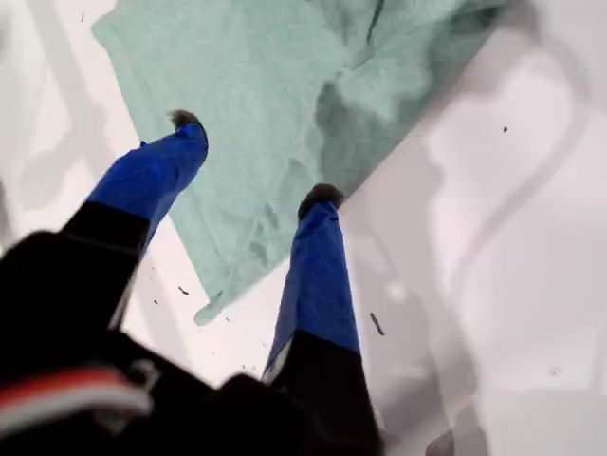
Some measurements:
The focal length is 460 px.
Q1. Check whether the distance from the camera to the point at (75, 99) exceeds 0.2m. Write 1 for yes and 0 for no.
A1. 1

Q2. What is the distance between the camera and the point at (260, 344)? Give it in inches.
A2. About 14.3in.

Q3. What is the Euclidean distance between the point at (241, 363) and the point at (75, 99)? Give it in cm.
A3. Around 26.2cm, point to point.

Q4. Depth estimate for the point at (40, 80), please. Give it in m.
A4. Roughly 0.414m.

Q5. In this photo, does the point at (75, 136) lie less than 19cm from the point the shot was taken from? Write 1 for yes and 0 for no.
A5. 0

